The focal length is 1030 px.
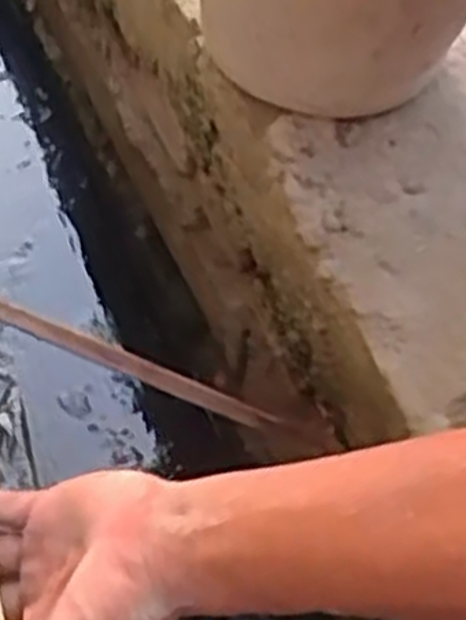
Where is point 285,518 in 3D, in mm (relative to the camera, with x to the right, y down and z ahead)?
(20, 80, 409)

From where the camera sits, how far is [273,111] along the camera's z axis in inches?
25.79

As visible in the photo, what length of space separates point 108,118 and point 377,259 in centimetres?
43.1

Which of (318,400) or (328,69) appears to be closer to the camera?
(328,69)

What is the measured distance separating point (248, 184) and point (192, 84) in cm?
9.7

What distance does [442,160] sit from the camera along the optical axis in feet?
2.162

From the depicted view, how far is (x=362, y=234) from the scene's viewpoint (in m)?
0.616

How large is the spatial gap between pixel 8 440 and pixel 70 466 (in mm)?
59

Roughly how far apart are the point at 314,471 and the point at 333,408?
0.787 ft

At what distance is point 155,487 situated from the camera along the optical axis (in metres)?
0.441

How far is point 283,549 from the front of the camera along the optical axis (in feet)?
1.343

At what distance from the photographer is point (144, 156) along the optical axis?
2.950 feet

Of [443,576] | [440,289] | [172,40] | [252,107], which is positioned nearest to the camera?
[443,576]

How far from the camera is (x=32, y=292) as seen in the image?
0.996 m

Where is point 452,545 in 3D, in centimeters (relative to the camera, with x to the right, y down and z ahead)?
(7.8, 8.3, 38.0)

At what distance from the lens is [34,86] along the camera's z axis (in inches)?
44.71

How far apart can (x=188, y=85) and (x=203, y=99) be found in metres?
0.024

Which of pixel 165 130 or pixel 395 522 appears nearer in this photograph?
pixel 395 522

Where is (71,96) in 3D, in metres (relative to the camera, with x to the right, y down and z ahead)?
(-0.169, -0.225, 1.060)

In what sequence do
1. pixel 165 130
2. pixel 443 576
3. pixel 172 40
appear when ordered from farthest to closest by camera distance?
pixel 165 130 > pixel 172 40 > pixel 443 576

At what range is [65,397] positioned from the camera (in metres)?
0.931

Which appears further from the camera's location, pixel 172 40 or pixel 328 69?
pixel 172 40

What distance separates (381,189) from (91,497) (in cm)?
28.2
